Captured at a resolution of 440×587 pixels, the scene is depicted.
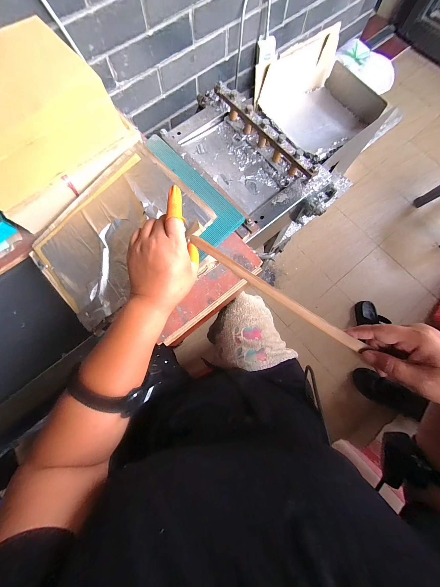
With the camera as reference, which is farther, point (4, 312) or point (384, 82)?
point (384, 82)

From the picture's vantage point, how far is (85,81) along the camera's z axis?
32.7 centimetres

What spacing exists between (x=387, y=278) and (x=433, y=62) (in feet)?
5.004

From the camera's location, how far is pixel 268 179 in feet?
1.600

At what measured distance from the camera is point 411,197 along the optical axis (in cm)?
123.1

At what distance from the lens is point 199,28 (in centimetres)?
57.4

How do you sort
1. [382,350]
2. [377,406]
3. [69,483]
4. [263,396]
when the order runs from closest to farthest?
[69,483]
[382,350]
[263,396]
[377,406]

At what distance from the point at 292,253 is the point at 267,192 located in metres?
0.687

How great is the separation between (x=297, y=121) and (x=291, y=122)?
19 mm

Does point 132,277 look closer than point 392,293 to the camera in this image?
Yes

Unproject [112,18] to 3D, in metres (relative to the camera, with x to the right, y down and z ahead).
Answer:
(-0.216, -0.554, 0.454)

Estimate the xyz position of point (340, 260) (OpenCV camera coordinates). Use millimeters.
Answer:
(587, -162, 1096)

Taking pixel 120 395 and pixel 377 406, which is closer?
pixel 120 395

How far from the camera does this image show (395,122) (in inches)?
42.11

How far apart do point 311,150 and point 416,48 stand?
6.259 ft

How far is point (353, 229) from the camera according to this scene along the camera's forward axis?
45.07 inches

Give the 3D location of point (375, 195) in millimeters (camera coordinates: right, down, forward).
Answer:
(825, -517, 1190)

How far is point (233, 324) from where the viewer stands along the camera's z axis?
1.647 feet

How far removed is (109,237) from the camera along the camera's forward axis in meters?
0.377

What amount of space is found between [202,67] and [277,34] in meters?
0.324

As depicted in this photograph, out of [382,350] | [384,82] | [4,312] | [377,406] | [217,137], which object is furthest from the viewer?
[384,82]

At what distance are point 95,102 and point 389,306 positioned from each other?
4.239 ft

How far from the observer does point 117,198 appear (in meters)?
0.389
